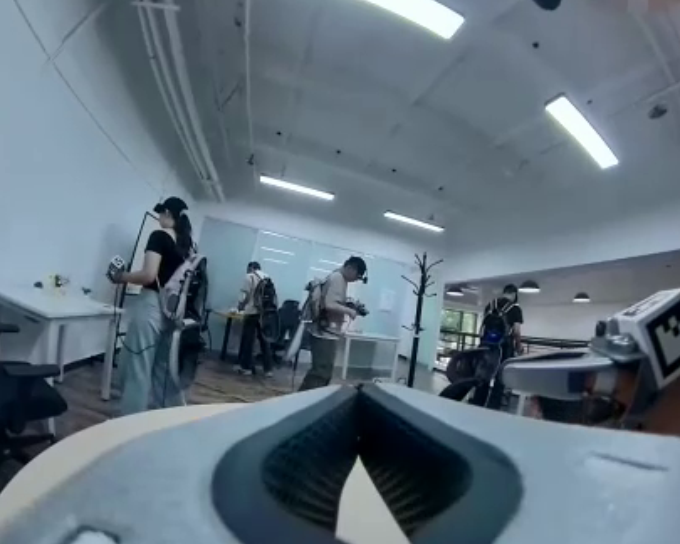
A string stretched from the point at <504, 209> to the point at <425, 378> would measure 3.62m.
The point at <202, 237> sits 4.41m from the camera.
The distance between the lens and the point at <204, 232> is 4.43m.
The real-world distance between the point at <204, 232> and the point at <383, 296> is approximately 3.67m.
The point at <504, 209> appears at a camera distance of 4.33m.
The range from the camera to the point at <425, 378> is 4.33m.
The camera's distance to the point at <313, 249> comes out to 5.00m.
